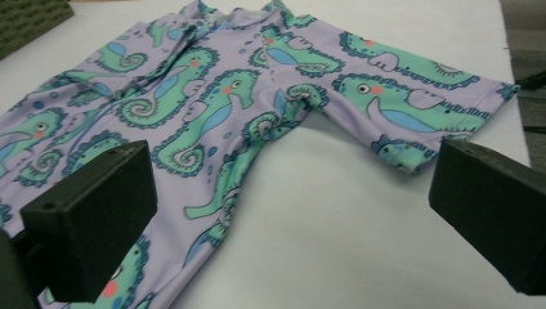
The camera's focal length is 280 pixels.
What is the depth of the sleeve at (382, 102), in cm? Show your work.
Real span ≈ 16.3 cm
Opposite edges: (273, 65), (473, 133)
Span in the image = sqrt((473 - 273)^2 + (133 - 65)^2) = 211 px
Distance = focal length * real span / span in the image = 280 * 16.3 / 211 = 21.6 cm
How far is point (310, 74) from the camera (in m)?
0.23
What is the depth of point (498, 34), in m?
0.23
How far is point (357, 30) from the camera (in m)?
0.28
